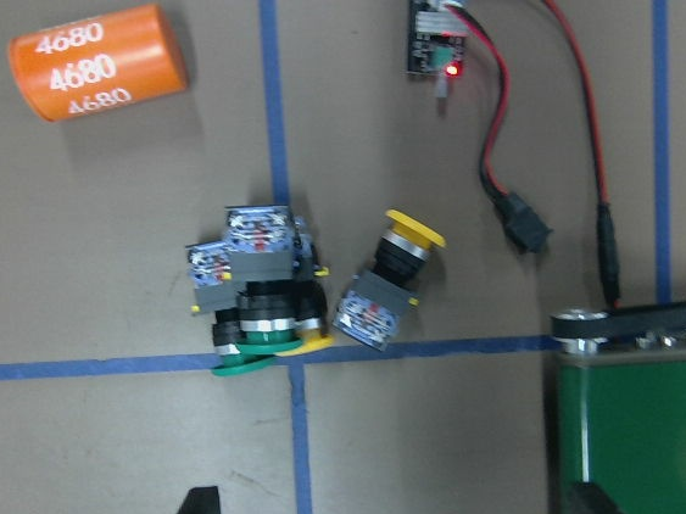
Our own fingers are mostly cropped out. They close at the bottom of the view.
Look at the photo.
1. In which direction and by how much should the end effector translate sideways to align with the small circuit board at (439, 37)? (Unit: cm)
Right: 4.3 cm.
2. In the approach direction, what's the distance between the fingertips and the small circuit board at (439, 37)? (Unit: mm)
201 mm.
